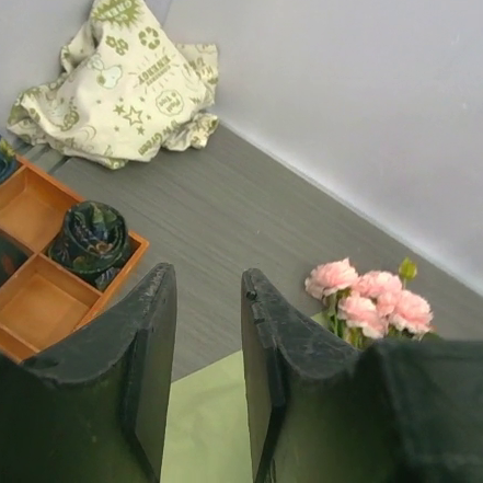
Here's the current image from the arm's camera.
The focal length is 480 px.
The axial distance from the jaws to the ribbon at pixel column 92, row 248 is 8 in.
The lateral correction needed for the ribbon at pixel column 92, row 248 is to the left.
